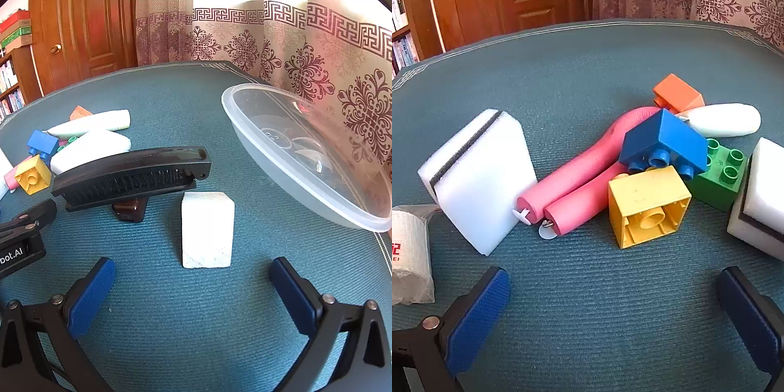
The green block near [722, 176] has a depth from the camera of 11.5 centimetres.
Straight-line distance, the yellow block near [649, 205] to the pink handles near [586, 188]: 3.5 centimetres.
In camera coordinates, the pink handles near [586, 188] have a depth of 12.1 centimetres.
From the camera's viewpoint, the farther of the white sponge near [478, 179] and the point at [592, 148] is the point at [592, 148].
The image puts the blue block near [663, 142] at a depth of 9.9 centimetres.
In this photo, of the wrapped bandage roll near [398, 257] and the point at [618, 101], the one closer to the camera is the wrapped bandage roll near [398, 257].
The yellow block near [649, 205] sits 9.8 centimetres from the camera.
